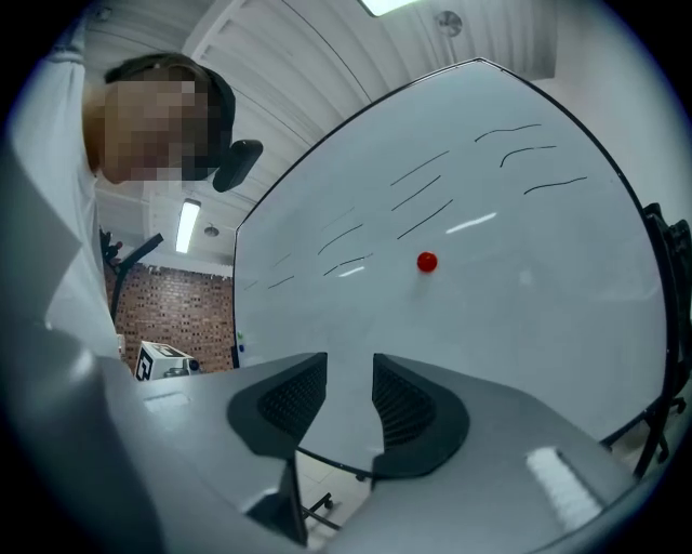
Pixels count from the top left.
distance camera the small red magnet located at (427, 261)
(in centimeters) Answer: It's roughly 23.7 cm from the lens.
I'm trying to figure out how much farther back point (313, 124) is than point (353, 301). Any idea? (in centimeters) Answer: It's 97.1 cm farther away.
I'm trying to figure out if point (469, 366) or point (347, 300) is closer to the camera. Which? Answer: Looks like point (469, 366).
At what distance from the camera does point (406, 302) appear? (in centimeters) Answer: Estimated at 25.0 cm.
Tell me how far it is between the small red magnet located at (427, 261) and point (469, 366). (in centimeters) Answer: ~16.9 cm
how far is point (406, 302) from point (347, 300) in real life
(in centimeters) Answer: About 11.0 cm.
